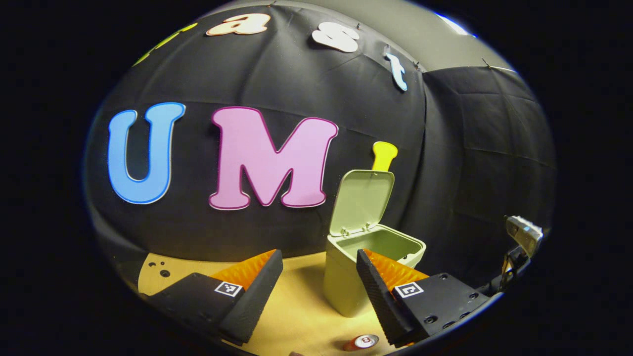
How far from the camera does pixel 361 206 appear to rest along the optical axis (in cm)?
39.4

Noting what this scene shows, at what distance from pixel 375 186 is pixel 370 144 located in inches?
9.37

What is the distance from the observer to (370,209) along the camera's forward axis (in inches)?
16.26

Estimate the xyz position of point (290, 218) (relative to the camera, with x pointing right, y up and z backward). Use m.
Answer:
(-0.089, -0.130, -0.481)

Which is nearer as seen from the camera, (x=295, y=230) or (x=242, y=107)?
(x=242, y=107)

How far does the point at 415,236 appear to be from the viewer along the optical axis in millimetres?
756

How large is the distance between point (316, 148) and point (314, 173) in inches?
3.28

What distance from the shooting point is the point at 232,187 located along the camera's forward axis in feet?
1.201

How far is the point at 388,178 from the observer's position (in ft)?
1.326

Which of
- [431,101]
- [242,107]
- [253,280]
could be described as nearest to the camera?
[253,280]

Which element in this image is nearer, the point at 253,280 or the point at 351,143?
the point at 253,280

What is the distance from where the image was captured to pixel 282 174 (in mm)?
424

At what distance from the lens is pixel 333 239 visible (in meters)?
0.363

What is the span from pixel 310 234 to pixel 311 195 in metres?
0.174

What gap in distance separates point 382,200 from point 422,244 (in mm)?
182

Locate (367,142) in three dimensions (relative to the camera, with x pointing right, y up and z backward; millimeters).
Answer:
(179, 164, -541)

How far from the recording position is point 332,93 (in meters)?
0.430

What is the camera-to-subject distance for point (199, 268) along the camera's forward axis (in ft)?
1.243

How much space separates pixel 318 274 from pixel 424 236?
0.646 meters

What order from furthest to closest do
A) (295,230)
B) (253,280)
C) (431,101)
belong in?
(431,101)
(295,230)
(253,280)

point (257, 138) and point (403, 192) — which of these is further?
point (403, 192)

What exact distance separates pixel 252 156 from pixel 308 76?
319mm

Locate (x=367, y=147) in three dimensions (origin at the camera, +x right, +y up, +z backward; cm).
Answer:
(18.0, 14.7, -54.6)
